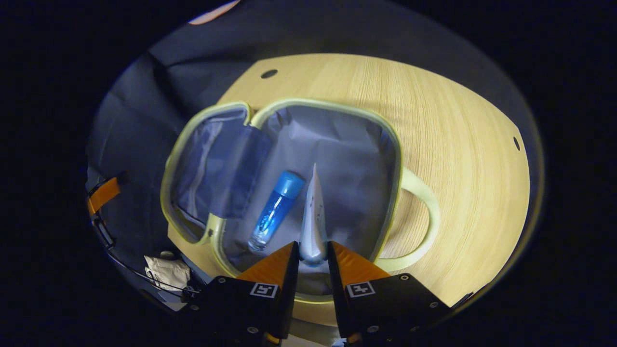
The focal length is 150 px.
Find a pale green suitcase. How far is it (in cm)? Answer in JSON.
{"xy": [395, 159], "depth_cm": 15.8}
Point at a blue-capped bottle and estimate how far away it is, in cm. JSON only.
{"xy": [274, 210], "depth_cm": 20.9}
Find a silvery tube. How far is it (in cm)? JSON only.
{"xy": [312, 217], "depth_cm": 13.8}
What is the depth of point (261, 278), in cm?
7.6
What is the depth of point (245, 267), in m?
0.179
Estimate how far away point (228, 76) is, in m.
0.441
